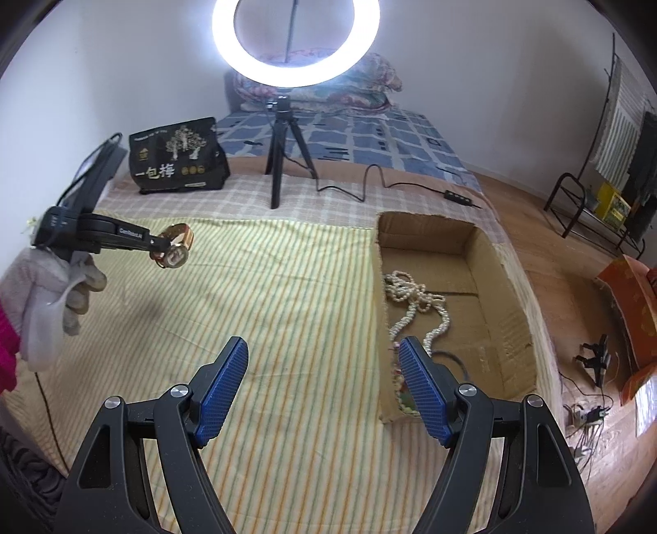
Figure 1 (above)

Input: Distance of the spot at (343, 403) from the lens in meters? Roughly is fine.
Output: 0.22 m
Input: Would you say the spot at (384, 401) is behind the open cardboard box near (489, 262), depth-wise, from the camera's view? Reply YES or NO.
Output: NO
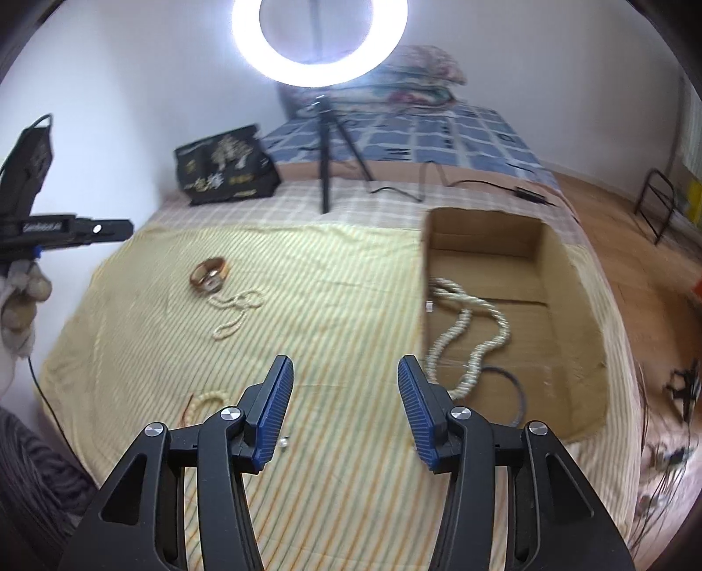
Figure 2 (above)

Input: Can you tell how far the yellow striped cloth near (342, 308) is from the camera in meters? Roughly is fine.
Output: 0.30 m
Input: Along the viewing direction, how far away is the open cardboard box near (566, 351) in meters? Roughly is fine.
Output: 0.20 m
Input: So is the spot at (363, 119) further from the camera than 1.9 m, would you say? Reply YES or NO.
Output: NO
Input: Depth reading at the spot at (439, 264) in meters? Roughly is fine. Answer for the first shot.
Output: 0.34 m
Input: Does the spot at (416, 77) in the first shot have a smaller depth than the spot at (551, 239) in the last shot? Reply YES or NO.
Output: NO
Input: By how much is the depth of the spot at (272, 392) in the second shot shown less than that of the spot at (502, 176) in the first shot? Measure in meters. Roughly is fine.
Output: 1.33 m
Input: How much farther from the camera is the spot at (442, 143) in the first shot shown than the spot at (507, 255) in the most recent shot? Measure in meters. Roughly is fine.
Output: 0.54 m
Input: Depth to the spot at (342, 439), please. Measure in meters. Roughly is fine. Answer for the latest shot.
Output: 0.21 m
